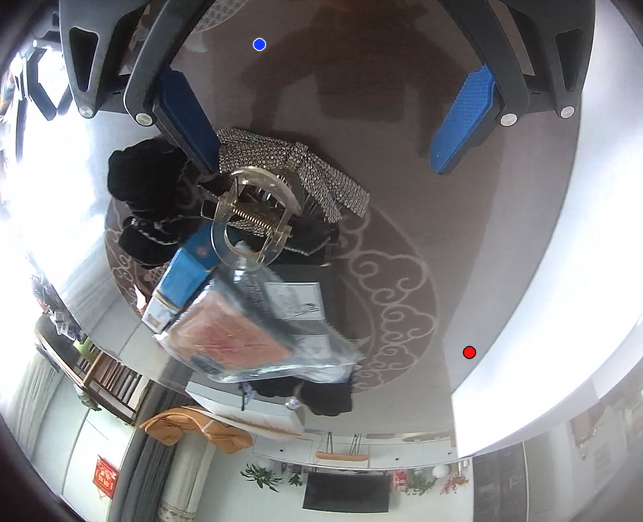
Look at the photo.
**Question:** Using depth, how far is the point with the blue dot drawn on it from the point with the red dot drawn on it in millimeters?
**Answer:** 347 mm

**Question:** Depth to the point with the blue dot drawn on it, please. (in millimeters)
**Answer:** 110 mm

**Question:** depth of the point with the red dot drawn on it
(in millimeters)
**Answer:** 236 mm

